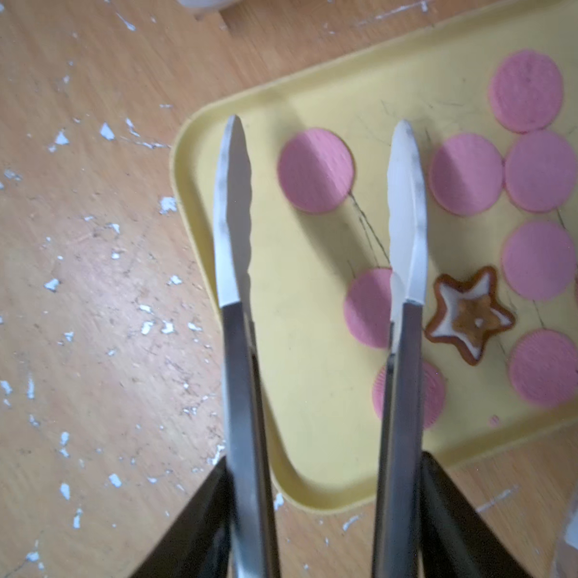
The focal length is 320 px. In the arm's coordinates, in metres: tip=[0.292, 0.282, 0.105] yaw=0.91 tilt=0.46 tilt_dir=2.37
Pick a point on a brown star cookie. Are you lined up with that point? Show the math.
Brown star cookie: pixel (471, 313)
Where the gripper would land: (310, 377)
Offset right in the picture ≈ 0.086 m
Offset up in the picture ≈ 0.036 m
Picture right, in the arm's axes = (cos(yaw), sin(yaw)) = (cos(0.91), sin(0.91)) = (0.614, 0.790)
Picture up, in the arm's axes = (-sin(yaw), cos(yaw)) = (-0.790, 0.614)
Move = offset right × picture right + offset up × picture up = 0.086 × (0.614, 0.790) + 0.036 × (-0.790, 0.614) = (0.024, 0.090) m
Target = tip + move = (0.292, 0.282) + (0.024, 0.090) = (0.316, 0.372) m
Length of the move = √(0.024² + 0.090²) = 0.093 m
Lined up (within 0.02 m)? 0.093 ≥ 0.02, so no
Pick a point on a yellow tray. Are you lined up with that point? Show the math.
Yellow tray: pixel (300, 390)
Where the gripper would land: (310, 377)
Offset right in the picture ≈ -0.006 m
Offset up in the picture ≈ -0.007 m
Picture right, in the arm's axes = (cos(yaw), sin(yaw)) = (cos(0.91), sin(0.91)) = (0.614, 0.790)
Picture up, in the arm's axes = (-sin(yaw), cos(yaw)) = (-0.790, 0.614)
Move = offset right × picture right + offset up × picture up = -0.006 × (0.614, 0.790) + (-0.007) × (-0.790, 0.614) = (0.002, -0.009) m
Target = tip + move = (0.292, 0.282) + (0.002, -0.009) = (0.294, 0.273) m
Length of the move = √(0.002² + (-0.009)²) = 0.009 m
Lined up (within 0.02 m)? 0.009 < 0.02, so yes
